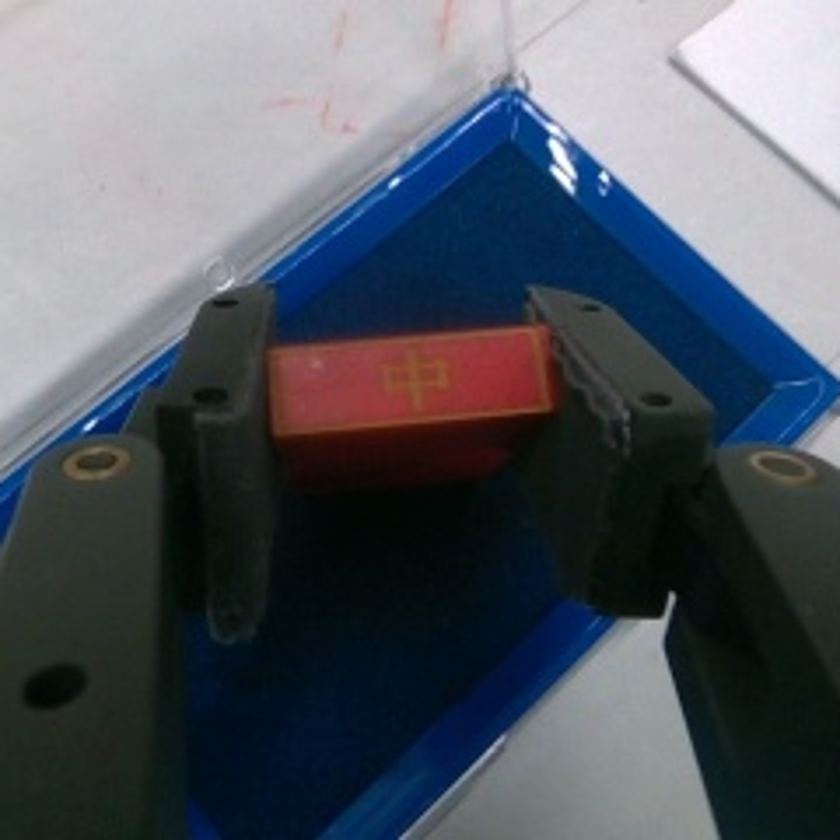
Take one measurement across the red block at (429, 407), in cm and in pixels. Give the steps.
True size ≈ 3.6 cm
Edge pixels: (275, 421), (554, 397)
Size in the image = √((554 - 275)² + (421 - 397)²) = 280 px
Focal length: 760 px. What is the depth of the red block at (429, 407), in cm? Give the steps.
Depth = focal length × true size / size in the image = 760 × 3.6 / 280 = 9.8 cm
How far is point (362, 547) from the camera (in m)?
0.123
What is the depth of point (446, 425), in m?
0.098
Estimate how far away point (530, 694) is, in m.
0.116
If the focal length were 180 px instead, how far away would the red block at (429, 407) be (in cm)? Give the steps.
Depth = focal length × true size / size in the image = 180 × 3.6 / 280 = 2.3 cm
